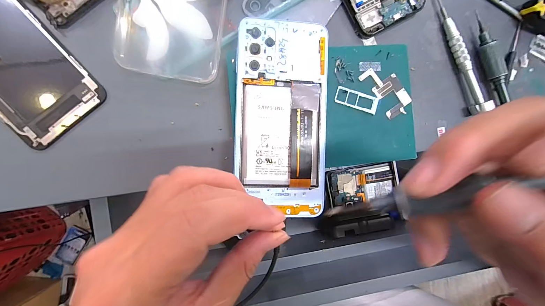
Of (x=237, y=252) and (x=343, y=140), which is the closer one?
(x=237, y=252)

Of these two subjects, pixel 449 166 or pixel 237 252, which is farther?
pixel 237 252

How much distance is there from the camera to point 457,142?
0.089m

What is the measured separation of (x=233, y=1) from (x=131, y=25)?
0.090 metres

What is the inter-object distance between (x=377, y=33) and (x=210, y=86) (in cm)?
17.1

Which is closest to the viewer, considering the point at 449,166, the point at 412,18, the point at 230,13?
the point at 449,166

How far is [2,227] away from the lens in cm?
61.2

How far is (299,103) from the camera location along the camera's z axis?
0.190m

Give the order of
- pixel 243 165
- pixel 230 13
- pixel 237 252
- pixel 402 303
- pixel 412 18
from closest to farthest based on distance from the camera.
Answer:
pixel 237 252 < pixel 243 165 < pixel 230 13 < pixel 412 18 < pixel 402 303

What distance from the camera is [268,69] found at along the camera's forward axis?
0.619ft

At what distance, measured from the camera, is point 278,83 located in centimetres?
19.2

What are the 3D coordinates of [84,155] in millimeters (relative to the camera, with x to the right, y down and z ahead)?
(-163, 3, 199)

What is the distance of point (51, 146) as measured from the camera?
0.192 meters

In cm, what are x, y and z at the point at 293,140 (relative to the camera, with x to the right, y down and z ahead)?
(1.7, -1.0, 18.8)

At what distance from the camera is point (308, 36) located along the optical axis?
0.638ft

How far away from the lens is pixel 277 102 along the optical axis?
191 mm

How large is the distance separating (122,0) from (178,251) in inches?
8.06

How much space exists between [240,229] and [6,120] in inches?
8.73

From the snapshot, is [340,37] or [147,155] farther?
[340,37]

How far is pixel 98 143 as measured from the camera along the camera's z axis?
0.200 m

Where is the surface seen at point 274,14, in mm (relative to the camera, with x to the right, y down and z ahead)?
(2, -127, 210)

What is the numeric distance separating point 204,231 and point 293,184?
0.104 meters

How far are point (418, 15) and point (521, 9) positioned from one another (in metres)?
0.120
